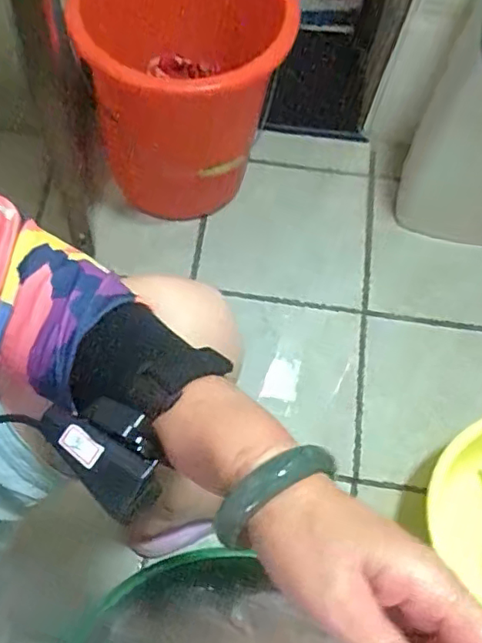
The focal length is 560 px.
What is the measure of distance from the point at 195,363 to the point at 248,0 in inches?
30.56

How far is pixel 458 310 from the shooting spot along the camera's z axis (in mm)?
1044

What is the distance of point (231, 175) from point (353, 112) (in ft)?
1.414

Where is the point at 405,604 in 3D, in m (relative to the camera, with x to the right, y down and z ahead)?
(0.066, 0.114, 0.218)

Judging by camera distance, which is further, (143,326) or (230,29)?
(230,29)

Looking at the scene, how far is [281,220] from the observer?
1.112m

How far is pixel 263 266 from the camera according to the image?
3.625 feet

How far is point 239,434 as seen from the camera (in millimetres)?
265

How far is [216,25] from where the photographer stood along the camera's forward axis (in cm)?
96.4

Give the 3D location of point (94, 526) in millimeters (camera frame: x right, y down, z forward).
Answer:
(-212, 296, 756)

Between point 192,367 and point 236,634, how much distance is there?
0.311 m

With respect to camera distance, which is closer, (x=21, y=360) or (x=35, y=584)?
(x=21, y=360)

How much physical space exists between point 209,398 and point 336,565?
10.2 cm

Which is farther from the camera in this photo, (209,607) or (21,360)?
(209,607)

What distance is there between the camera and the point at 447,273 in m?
1.090

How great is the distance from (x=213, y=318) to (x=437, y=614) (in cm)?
25.5

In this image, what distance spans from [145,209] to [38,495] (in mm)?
739

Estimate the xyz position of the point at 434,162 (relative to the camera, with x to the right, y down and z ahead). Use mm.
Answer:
(330, -262, 1112)

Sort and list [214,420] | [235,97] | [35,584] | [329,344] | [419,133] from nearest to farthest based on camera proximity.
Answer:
[214,420] → [35,584] → [235,97] → [329,344] → [419,133]

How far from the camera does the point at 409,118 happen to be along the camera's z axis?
114.6 centimetres

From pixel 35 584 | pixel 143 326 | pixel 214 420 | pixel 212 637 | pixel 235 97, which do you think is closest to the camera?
pixel 214 420

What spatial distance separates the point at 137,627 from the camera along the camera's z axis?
1.526 ft

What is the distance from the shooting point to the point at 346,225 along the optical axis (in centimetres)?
111.5
